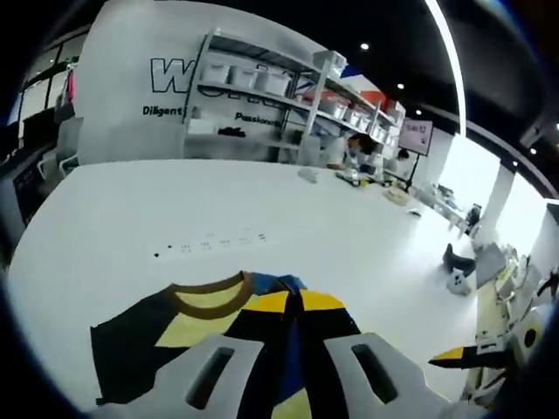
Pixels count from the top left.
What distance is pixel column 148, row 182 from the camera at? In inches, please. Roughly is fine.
19 inches, roughly.
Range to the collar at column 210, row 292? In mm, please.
It's about 244 millimetres away.
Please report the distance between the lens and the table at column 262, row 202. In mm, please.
I'd estimate 563 millimetres.
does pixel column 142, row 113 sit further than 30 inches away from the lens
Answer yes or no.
Yes.
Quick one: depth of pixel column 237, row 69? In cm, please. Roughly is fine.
Pixel column 237, row 69 sits about 149 centimetres away.
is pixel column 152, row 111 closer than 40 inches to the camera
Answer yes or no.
No.
